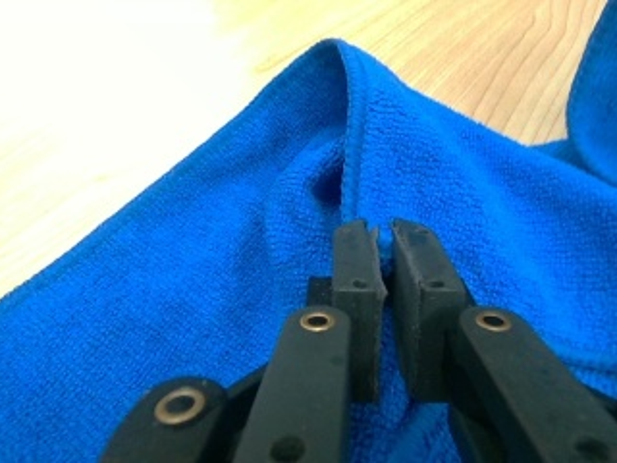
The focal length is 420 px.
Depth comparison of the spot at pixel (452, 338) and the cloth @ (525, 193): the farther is the cloth @ (525, 193).
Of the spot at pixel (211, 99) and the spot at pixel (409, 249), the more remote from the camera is the spot at pixel (211, 99).
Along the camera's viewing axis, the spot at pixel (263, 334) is 4.3 inches out.
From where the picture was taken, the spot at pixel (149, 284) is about 4.9 inches away.
